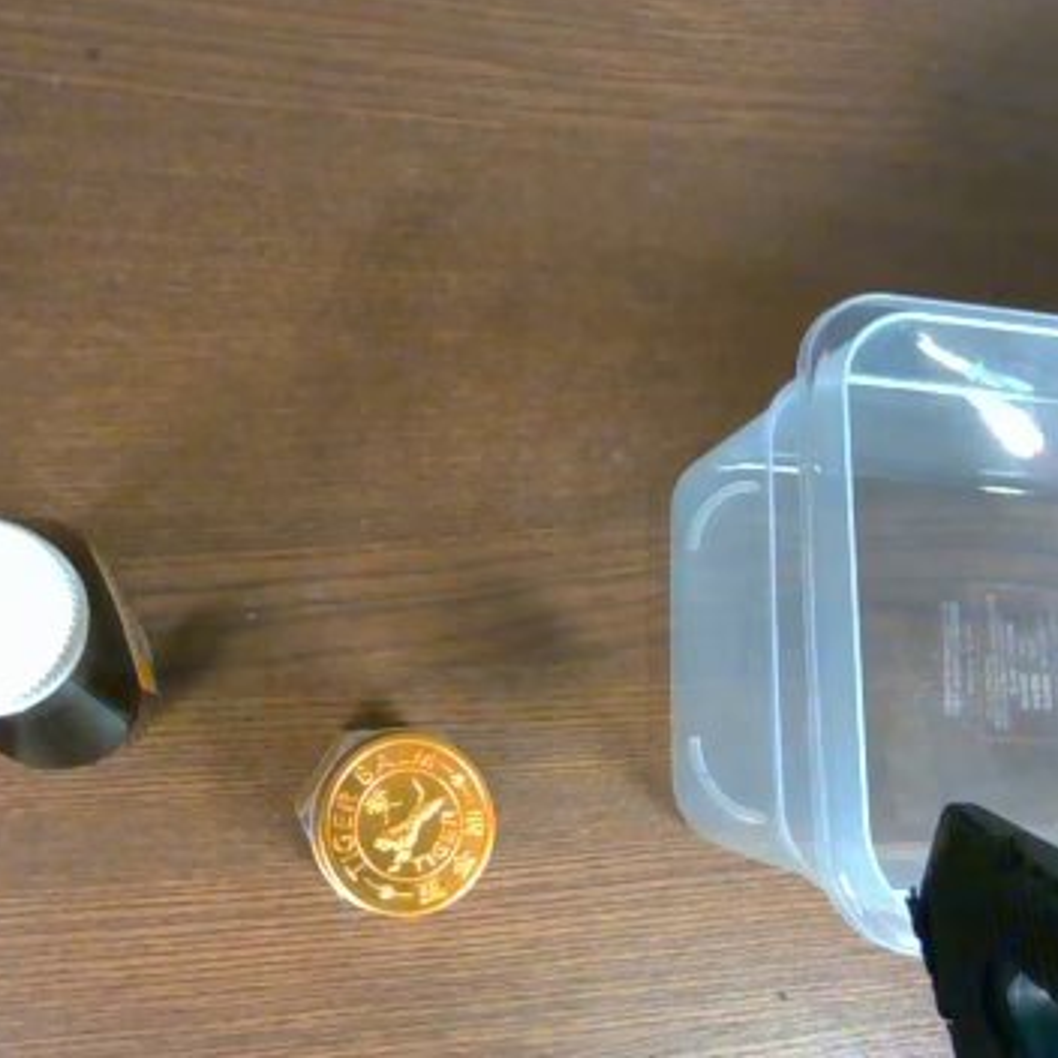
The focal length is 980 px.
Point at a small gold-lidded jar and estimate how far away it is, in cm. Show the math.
Pixel: (392, 807)
Edges: (305, 823), (494, 823)
Size in the image = 494 − 305 = 189 px
Physical size ≈ 4.1 cm
Depth = focal length × physical size / size in the image = 980 × 4.1 / 189 = 21.3 cm
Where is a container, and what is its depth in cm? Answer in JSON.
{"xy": [1029, 611], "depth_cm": 31.3}
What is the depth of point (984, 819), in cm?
8.8
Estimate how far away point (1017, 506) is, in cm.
32.1
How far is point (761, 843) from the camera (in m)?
0.275
